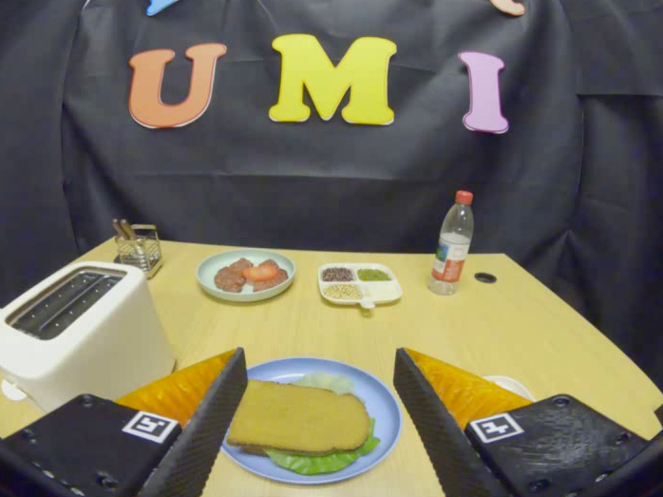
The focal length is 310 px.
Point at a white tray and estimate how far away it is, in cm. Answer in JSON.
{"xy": [381, 292], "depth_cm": 56.4}
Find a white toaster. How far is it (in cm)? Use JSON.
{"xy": [106, 360], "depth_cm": 17.8}
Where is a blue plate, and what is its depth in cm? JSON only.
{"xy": [283, 370], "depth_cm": 33.3}
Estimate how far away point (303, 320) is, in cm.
48.7
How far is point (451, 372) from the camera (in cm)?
10.9
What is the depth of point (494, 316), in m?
0.49
